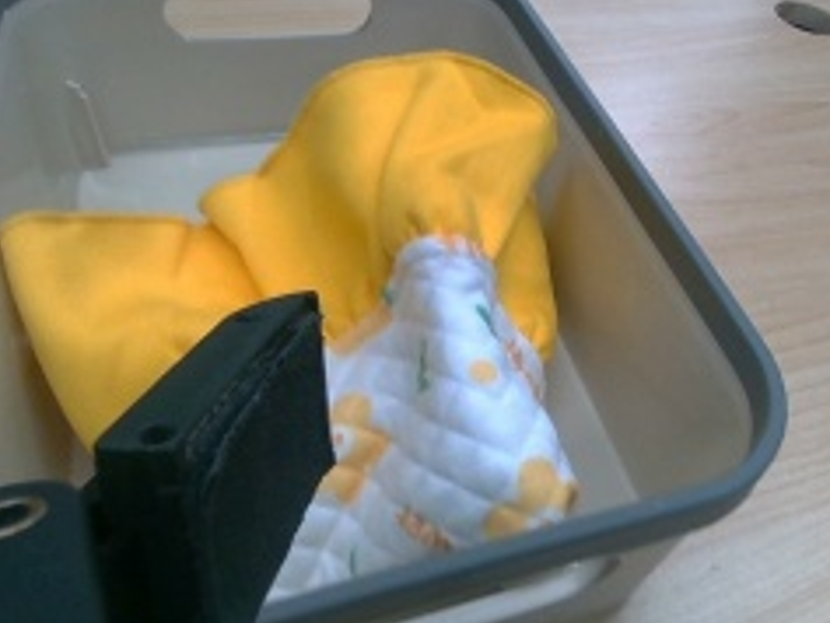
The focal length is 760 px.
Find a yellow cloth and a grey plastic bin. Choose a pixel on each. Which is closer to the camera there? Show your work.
Yellow cloth: at (407, 162), depth ≈ 22.0 cm
Grey plastic bin: at (113, 92), depth ≈ 31.2 cm
Comparison: 22.0 < 31.2
Answer: yellow cloth
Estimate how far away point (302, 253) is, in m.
0.248
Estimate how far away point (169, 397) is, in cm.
7.1
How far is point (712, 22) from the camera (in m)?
0.527
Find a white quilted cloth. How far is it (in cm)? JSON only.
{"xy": [450, 477], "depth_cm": 18.2}
